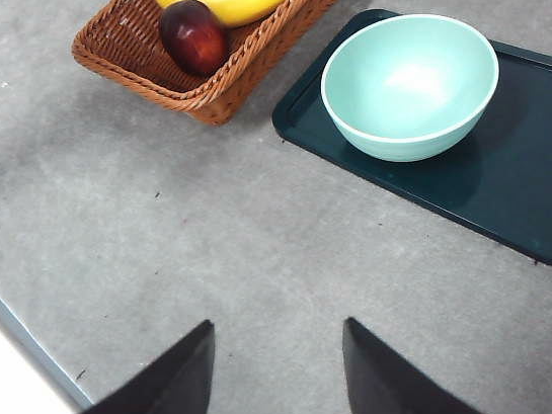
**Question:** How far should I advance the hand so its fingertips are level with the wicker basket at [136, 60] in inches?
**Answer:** Still 16.0 in.

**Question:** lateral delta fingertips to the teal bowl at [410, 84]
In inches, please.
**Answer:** 4.3 in right, approximately.

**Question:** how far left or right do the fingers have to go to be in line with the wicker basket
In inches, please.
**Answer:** Probably 5.8 in left.

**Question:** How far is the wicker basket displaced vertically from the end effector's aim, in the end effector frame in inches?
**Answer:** Approximately 2.3 in up.

